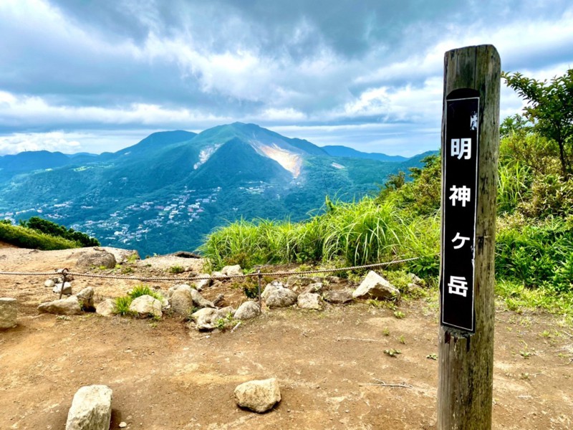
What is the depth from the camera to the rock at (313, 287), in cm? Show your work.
Edges: (304, 289), (322, 287)
Real size across the line of sight ~ 29.5 cm
Size in pixels = sqrt((322 - 304)**2 + (289 - 287)**2) = 18 px
Focal length ~ 350 px
Depth = focal length * real size / size in pixels = 350 * 29.5 / 18 = 573.6 cm
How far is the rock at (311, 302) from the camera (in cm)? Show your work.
Edges: (296, 300), (321, 302)
Real size across the line of sight ~ 38.7 cm
Size in pixels = sqrt((321 - 296)**2 + (302 - 300)**2) = 25 px
Depth = focal length * real size / size in pixels = 350 * 38.7 / 25 = 541.8 cm
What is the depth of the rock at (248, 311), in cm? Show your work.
Edges: (233, 316), (260, 307)
Real size across the line of sight ~ 41.6 cm
Size in pixels = sqrt((260 - 233)**2 + (316 - 307)**2) = 28 px
Depth = focal length * real size / size in pixels = 350 * 41.6 / 28 = 520.0 cm
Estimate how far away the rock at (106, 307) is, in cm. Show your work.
Edges: (95, 307), (114, 307)
Real size across the line of sight ~ 29.2 cm
Size in pixels = 114 - 95 = 19 px
Depth = focal length * real size / size in pixels = 350 * 29.2 / 19 = 537.9 cm
